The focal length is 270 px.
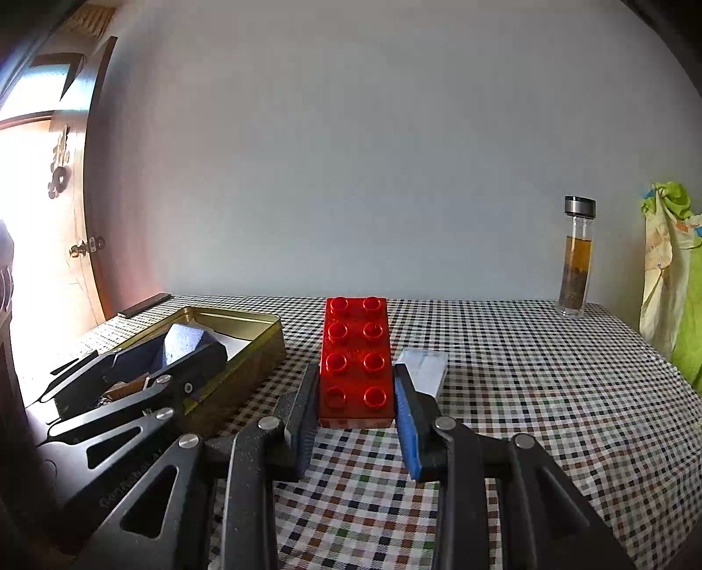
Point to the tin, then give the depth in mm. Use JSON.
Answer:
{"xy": [246, 351], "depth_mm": 253}

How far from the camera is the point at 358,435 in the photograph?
0.207 metres

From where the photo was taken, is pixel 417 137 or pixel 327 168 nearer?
pixel 417 137

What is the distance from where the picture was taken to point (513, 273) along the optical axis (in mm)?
445

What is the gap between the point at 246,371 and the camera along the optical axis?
253mm

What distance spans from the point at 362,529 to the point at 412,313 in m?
0.352

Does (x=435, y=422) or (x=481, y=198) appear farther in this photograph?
(x=481, y=198)

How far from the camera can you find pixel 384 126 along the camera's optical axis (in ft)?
1.344

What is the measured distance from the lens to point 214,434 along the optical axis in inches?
7.90

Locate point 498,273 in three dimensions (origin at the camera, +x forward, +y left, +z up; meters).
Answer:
(0.454, -0.272, 0.052)

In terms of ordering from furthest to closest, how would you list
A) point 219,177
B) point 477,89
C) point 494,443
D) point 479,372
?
point 219,177 → point 477,89 → point 479,372 → point 494,443

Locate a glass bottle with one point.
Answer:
(577,259)

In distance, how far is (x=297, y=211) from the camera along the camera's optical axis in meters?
0.504

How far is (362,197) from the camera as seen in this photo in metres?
0.467

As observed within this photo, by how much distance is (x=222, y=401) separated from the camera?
0.216 meters

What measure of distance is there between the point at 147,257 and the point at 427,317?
0.818 meters

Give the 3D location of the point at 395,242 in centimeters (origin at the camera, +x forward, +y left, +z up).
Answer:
(48.1, -7.8, 10.9)

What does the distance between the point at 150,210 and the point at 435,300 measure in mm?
810

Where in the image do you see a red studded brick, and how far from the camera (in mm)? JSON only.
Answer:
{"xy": [356, 360], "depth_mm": 113}

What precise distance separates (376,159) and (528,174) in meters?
0.285
